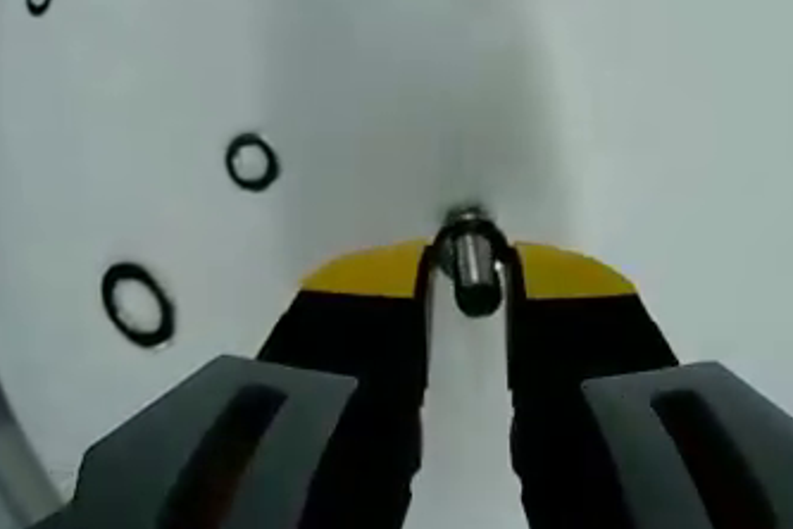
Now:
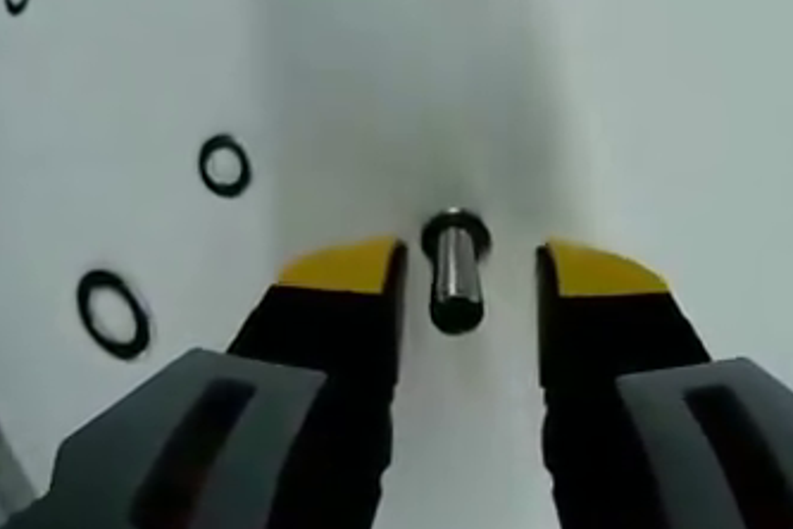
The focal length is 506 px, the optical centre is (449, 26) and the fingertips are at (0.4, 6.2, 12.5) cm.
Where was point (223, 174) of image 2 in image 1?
[250, 170]
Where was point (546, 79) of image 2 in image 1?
[552, 87]
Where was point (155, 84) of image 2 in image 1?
[181, 84]
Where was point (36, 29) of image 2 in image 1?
[58, 30]
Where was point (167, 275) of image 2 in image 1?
[193, 264]
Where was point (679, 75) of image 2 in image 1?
[673, 83]
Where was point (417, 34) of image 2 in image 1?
[434, 41]
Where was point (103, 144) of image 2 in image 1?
[128, 141]
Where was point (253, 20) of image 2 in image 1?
[276, 24]
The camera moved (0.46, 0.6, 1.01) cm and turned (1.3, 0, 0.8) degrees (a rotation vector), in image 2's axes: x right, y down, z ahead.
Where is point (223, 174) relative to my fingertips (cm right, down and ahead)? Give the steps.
Same point in image 1: (250, 170)
Lens distortion: too large to triangulate
Depth ~ 13.8 cm
Right of the camera ~ -6.9 cm
Down from the camera ~ 4.5 cm
From the fingertips = (right, down, depth) - fingertips = (-6.9, 4.5, 13.8) - (0.4, 6.2, 12.5) = (-7.3, -1.7, 1.3) cm
Is that point where the fingertips would close? no
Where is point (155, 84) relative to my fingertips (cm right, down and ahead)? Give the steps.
Same point in image 1: (181, 84)
Lens distortion: too large to triangulate
Depth ~ 14.4 cm
Right of the camera ~ -9.6 cm
Down from the camera ~ 1.9 cm
From the fingertips = (right, down, depth) - fingertips = (-9.6, 1.9, 14.4) - (0.4, 6.2, 12.5) = (-10.0, -4.3, 1.9) cm
Is that point where the fingertips would close? no
